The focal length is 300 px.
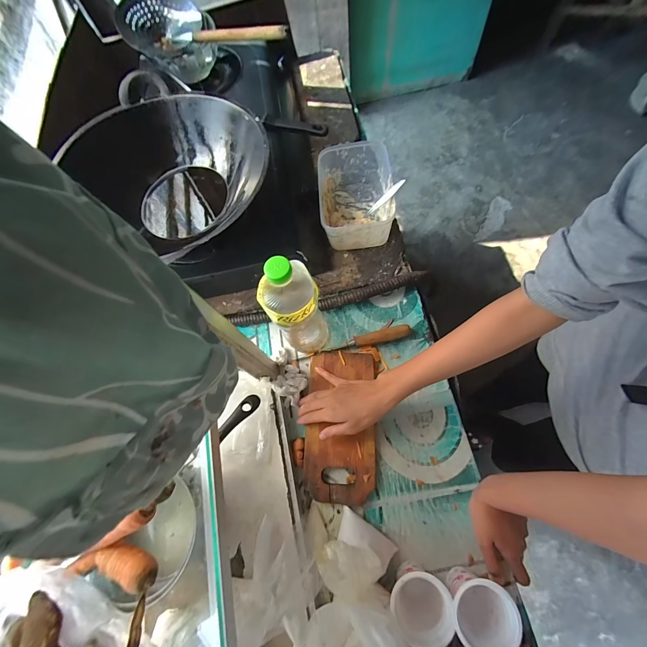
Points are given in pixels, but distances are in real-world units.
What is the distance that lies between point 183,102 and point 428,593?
84.5cm

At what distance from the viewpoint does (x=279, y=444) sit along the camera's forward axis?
18.41 inches

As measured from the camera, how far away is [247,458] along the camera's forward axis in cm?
46.5

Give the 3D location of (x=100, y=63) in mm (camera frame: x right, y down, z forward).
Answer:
(-520, -608, 697)

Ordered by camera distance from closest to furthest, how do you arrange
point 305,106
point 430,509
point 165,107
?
point 430,509
point 165,107
point 305,106

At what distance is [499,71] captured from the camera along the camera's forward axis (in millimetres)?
2029

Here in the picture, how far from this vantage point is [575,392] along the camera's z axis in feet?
1.737

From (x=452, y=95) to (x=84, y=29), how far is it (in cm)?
202.8

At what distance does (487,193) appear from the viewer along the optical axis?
1.593 m

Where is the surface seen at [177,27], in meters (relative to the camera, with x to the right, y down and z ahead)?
(-0.325, -0.662, 0.666)

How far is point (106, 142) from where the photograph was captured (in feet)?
1.714

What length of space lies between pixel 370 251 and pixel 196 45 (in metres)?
0.582

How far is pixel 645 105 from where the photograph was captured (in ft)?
5.526

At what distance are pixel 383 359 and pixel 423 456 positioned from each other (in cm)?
16.5

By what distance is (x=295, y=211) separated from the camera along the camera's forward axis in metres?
0.610

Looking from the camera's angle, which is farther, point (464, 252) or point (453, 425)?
point (464, 252)

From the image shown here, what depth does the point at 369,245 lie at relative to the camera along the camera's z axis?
591 millimetres

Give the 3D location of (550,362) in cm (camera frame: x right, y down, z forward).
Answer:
(44.8, 7.8, 59.0)

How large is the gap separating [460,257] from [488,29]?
1.615m

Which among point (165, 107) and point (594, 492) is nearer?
point (594, 492)

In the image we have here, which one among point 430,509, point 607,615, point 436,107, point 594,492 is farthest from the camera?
point 436,107

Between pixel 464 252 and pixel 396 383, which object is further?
pixel 464 252

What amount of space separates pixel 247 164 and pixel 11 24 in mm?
440
